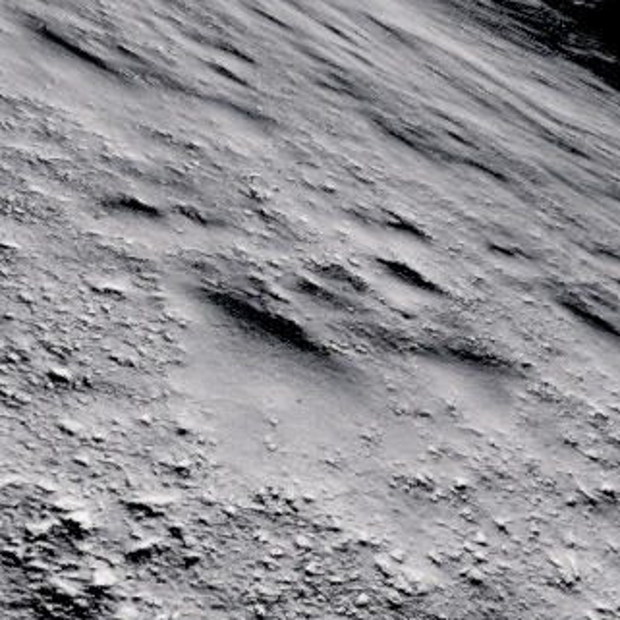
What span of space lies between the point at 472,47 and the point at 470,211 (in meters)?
13.2

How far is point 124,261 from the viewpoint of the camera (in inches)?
170

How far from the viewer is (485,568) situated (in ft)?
10.0

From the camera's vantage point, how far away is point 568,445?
171 inches

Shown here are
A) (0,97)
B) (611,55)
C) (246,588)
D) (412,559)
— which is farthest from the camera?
(611,55)

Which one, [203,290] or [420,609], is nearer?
[420,609]

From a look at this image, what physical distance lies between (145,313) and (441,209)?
4.62 metres

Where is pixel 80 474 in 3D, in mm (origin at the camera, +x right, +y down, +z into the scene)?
(-984, 737, 2825)

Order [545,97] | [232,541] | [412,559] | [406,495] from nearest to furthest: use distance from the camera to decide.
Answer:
[232,541], [412,559], [406,495], [545,97]

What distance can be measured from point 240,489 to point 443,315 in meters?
2.88

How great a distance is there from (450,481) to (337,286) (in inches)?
79.3

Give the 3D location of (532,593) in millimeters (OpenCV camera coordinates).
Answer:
(1200, 1537, 3007)

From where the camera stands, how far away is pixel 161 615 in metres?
2.37

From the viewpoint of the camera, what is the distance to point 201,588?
252 cm

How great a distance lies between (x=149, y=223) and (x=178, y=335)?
1247 mm

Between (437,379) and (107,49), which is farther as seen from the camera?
(107,49)

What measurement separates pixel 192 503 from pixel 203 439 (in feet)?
1.39

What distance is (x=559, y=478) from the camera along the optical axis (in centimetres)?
397

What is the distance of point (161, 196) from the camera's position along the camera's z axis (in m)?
5.22

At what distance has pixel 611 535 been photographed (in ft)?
11.9

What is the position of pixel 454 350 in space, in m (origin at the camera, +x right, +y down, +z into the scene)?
(1.18, 0.33, 4.91)

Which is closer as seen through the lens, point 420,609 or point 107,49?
point 420,609

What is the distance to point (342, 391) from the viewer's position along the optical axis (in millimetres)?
3963
